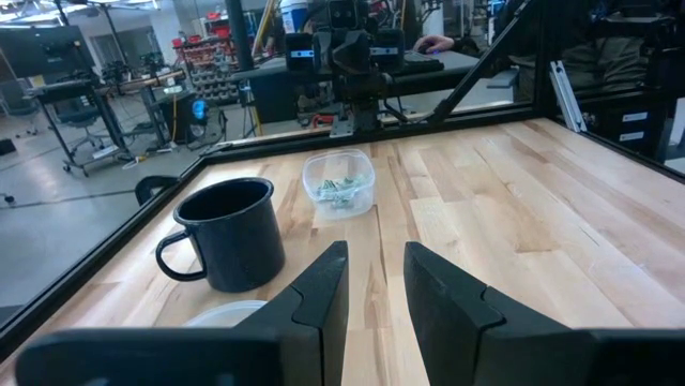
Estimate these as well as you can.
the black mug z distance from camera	273 mm
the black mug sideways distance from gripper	104 mm left
